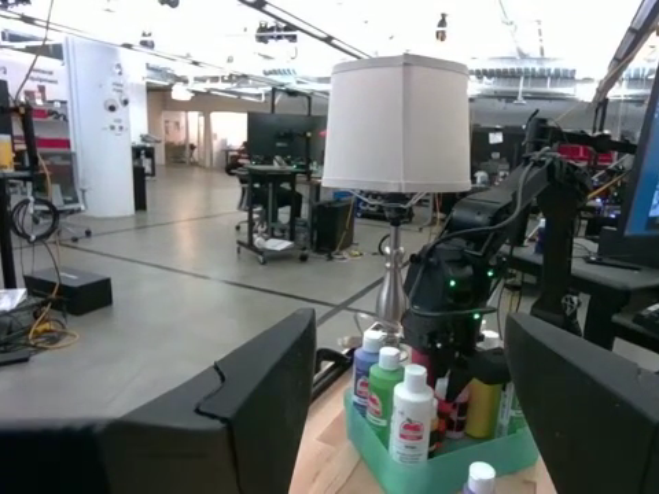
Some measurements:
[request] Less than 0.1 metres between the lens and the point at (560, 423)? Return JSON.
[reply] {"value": true}
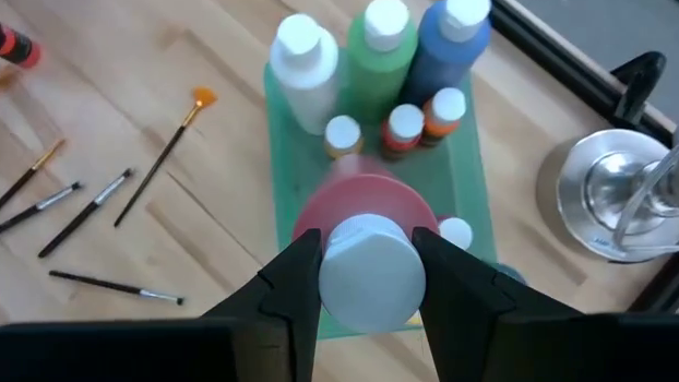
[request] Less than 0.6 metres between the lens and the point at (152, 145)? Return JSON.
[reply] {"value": true}
